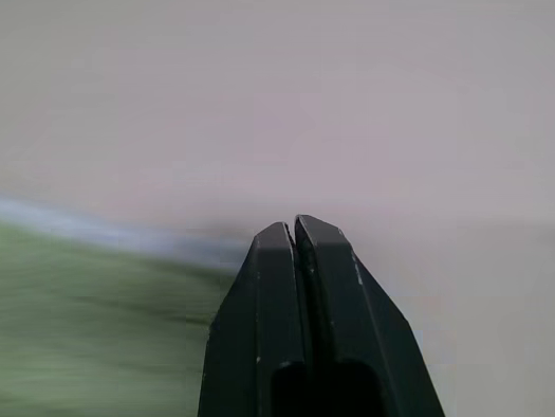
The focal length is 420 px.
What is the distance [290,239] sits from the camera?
0.08m

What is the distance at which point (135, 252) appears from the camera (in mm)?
105

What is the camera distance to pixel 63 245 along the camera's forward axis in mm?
108

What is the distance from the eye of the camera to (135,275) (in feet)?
0.34

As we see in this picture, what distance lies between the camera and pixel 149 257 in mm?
104

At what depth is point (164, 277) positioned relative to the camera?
101mm

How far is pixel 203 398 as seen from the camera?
0.183 feet

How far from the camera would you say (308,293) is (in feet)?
0.24

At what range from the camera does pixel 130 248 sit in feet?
0.35
